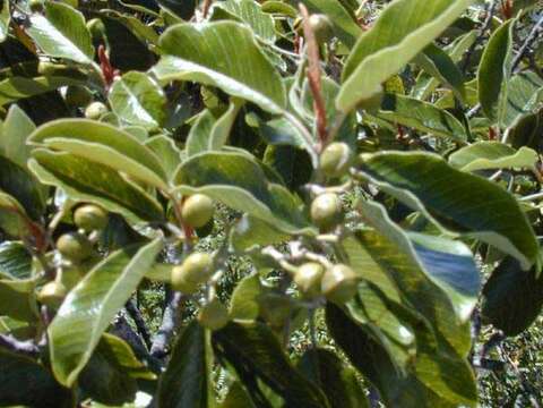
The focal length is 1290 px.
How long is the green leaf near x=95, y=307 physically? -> Roughly 5.9 centimetres.
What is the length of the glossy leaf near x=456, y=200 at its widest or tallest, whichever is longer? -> Roughly 6.9 centimetres.
